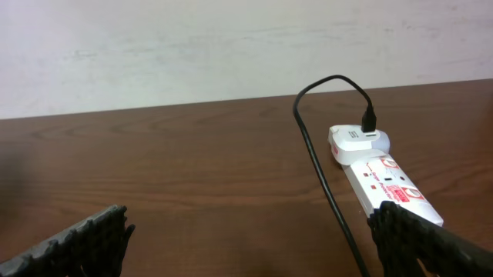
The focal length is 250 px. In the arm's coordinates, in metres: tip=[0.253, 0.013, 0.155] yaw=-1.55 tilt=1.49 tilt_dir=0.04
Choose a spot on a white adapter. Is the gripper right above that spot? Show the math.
White adapter: at (380, 181)
Spot straight below the gripper: below the image
Gap right in the image ≈ 0.149 m
Gap up in the image ≈ 0.173 m
Image right, in the arm's axes = (cos(yaw), sin(yaw)) = (cos(-1.55), sin(-1.55)) = (0.021, -1.000)
Image up, in the arm's axes = (-sin(yaw), cos(yaw)) = (1.000, 0.021)
Move = gap right × image right + gap up × image up = 0.149 × (0.021, -1.000) + 0.173 × (1.000, 0.021) = (0.176, -0.145) m
Target = tip + move = (0.253, 0.013) + (0.176, -0.145) = (0.429, -0.132) m
Length of the move = √(0.176² + (-0.145)²) = 0.228 m
Lined up (within 0.02 m)? 0.228 ≥ 0.02, so no
